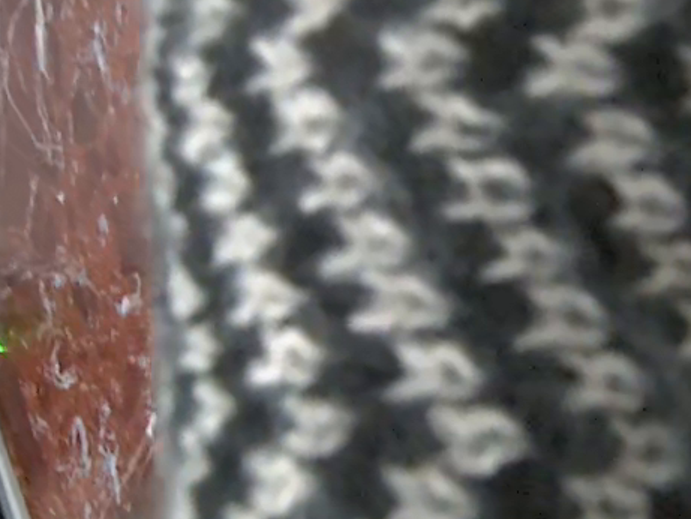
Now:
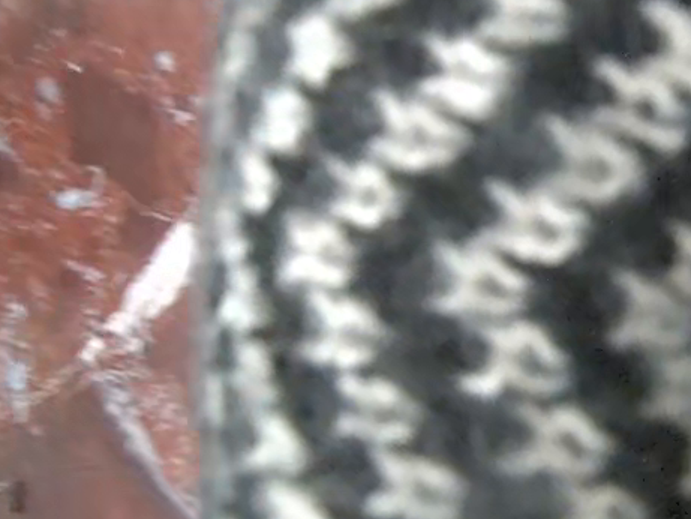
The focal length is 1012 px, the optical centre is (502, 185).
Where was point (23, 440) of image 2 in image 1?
[120, 518]
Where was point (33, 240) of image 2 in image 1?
[109, 348]
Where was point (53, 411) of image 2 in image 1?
[135, 487]
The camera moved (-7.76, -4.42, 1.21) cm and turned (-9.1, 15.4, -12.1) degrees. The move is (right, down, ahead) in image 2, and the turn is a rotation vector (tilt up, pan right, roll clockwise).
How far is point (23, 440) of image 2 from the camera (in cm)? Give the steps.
Same point in image 1: (120, 518)
Lens distortion: small, but non-square pixels can throw off triangulation
Estimated depth ~ 24.1 cm
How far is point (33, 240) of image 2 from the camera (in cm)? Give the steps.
Same point in image 1: (109, 348)
Lens distortion: small, but non-square pixels can throw off triangulation
Estimated depth ~ 23.8 cm
